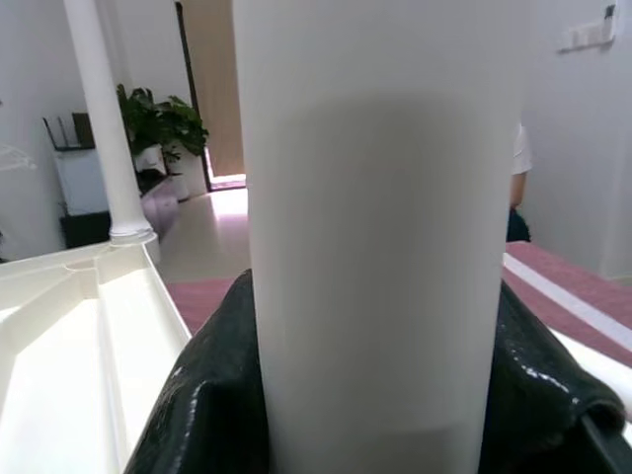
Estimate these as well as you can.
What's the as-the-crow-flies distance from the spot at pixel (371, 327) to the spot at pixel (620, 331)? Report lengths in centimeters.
Approximately 40.6 cm.

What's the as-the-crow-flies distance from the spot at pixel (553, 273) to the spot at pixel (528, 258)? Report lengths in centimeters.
Approximately 5.2 cm.

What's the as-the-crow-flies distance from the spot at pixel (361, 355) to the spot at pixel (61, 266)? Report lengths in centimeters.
Approximately 45.9 cm.

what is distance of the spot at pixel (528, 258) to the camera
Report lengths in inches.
It's 20.9 in away.

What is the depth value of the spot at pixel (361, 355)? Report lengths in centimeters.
Around 5.3 cm.

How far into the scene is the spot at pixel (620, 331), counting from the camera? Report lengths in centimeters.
It's about 35.2 cm away.

